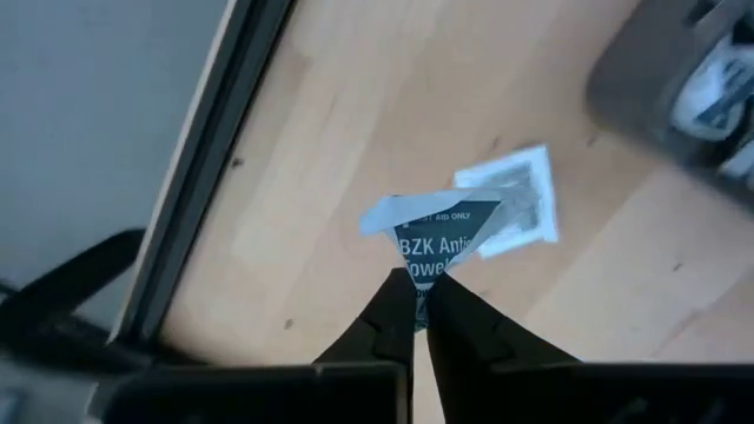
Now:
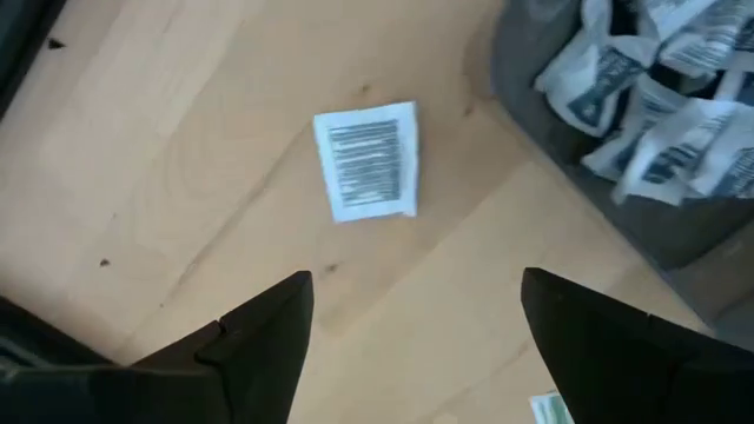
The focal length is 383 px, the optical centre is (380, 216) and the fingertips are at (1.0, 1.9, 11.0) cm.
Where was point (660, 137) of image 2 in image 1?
out of view
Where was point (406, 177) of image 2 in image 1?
[544, 208]
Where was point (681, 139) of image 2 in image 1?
out of view
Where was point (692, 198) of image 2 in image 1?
out of view
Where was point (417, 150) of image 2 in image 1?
[551, 183]
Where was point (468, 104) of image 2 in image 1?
[591, 135]
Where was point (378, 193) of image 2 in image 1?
[518, 226]
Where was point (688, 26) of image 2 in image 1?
out of view
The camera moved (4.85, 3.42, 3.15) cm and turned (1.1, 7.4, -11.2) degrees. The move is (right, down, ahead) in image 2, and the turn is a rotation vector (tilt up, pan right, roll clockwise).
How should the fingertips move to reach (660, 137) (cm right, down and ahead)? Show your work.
Same point in image 1: out of view, so can't triangulate
Depth by eye ≈ 17.3 cm
Right of the camera ≈ 12.8 cm
Down from the camera ≈ -3.6 cm
Offset = (right, down, depth) - fingertips = (12.8, -3.6, 17.3) - (1.0, 1.9, 11.0) = (11.8, -5.5, 6.3) cm
Between the fingers? no
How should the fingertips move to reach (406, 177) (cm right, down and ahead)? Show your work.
Same point in image 1: (544, 208)
Lens distortion: small
With the camera's turn undone = (544, 208) rotated by (-1.1, -7.4, 11.2) degrees = (486, 241)
Shift in x = 486 - 406 = 80 px
Pixels from centre = 486 - 380 = 106 px
Depth = (focal length * move right - pixels from centre * move ahead) / shift = (383 * 4.85 - 106 * 3.15) / 80 = (1857.55 - 333.9) / 80 = 1523.65 / 80 = 19.0 cm
Right of the camera = (x - centre x) * depth / focal length = (406 - 380) * 19.0 / 383 = 1.3 cm
Down from the camera = (y - centre y) * depth / focal length = (177 - 216) * 19.0 / 383 = -1.9 cm
Offset = (right, down, depth) - fingertips = (1.3, -1.9, 19.0) - (1.0, 1.9, 11.0) = (0.3, -3.8, 8.0) cm
Between the fingers? no
